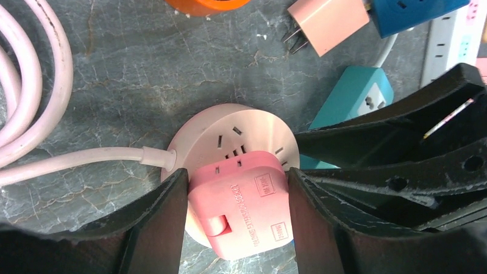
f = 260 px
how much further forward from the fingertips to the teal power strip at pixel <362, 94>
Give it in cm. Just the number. 9.6
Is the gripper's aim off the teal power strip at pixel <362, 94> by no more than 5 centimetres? no
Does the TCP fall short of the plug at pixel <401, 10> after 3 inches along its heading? yes
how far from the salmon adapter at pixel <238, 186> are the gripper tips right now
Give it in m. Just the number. 0.011
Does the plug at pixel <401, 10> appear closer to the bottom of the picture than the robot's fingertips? no
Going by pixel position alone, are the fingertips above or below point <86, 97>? below
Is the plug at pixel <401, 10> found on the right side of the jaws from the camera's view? yes
